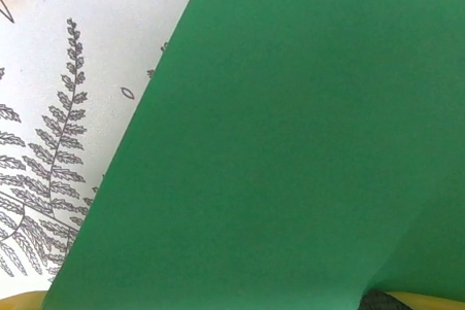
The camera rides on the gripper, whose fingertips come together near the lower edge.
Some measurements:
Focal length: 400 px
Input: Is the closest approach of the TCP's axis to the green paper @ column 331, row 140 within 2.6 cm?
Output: No.
